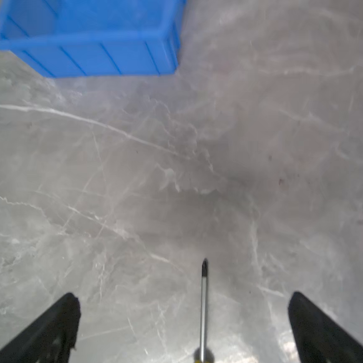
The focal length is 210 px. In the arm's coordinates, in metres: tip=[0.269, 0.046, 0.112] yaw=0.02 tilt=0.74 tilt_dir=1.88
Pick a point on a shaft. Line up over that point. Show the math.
Shaft: pixel (203, 311)
Going straight down, the gripper lands at: (202, 270)
Offset right in the image ~ 0.000 m
Offset up in the image ~ -0.030 m
Image right, in the arm's axes = (cos(yaw), sin(yaw)) = (cos(0.02), sin(0.02)) = (1.000, 0.020)
Image up, in the arm's axes = (-sin(yaw), cos(yaw)) = (-0.020, 1.000)
Move = offset right * image right + offset up * image up = 0.000 * (1.000, 0.020) + (-0.030) * (-0.020, 1.000) = (0.001, -0.030) m
Goal = tip + move = (0.269, 0.046) + (0.001, -0.030) = (0.270, 0.016) m
Length of the move = sqrt(0.001**2 + (-0.030)**2) = 0.030 m
Lined up before the move (within 0.02 m)? 0.030 >= 0.02, so no
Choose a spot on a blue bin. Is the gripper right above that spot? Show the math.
Blue bin: pixel (94, 55)
Going straight down, the gripper lands at: (202, 270)
Offset right in the image ~ -0.100 m
Offset up in the image ~ 0.198 m
Image right, in the arm's axes = (cos(yaw), sin(yaw)) = (cos(0.02), sin(0.02)) = (1.000, 0.020)
Image up, in the arm's axes = (-sin(yaw), cos(yaw)) = (-0.020, 1.000)
Move = offset right * image right + offset up * image up = -0.100 * (1.000, 0.020) + 0.198 * (-0.020, 1.000) = (-0.104, 0.196) m
Goal = tip + move = (0.269, 0.046) + (-0.104, 0.196) = (0.165, 0.242) m
Length of the move = sqrt((-0.104)**2 + 0.196**2) = 0.222 m
Lined up (within 0.02 m)? 0.222 >= 0.02, so no
